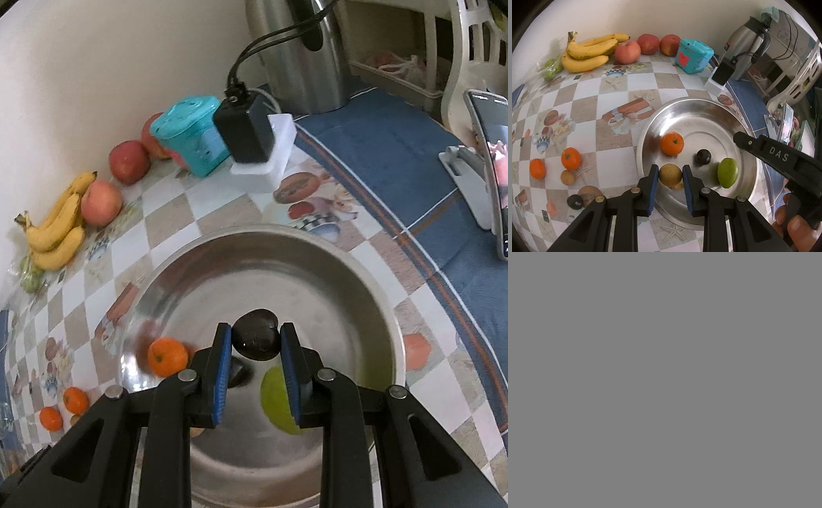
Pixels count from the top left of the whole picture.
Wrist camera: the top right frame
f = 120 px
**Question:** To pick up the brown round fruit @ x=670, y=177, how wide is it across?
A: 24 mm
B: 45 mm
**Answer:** A

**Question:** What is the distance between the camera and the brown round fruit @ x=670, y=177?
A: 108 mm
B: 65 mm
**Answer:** A

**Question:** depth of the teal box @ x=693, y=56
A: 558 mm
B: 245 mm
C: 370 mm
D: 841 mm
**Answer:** B

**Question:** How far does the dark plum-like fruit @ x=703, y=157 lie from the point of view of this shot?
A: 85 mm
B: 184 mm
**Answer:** B

